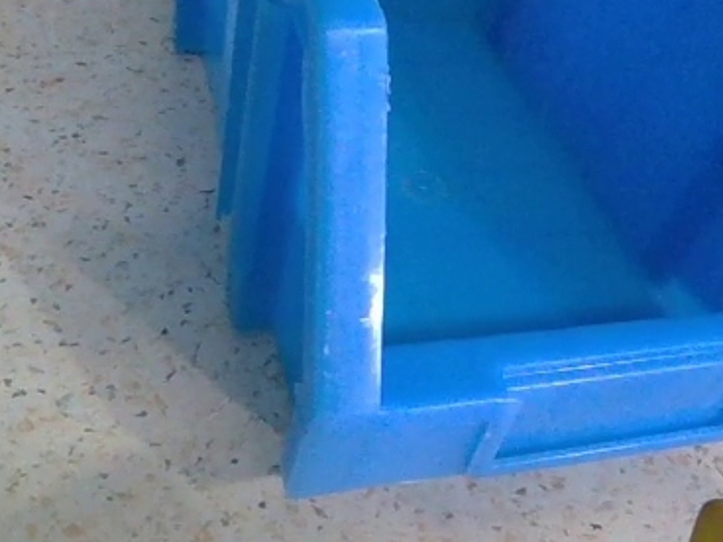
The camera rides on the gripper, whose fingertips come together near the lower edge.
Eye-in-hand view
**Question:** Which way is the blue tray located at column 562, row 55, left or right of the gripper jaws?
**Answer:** right

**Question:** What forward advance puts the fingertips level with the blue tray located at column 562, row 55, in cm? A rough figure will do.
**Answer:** 23

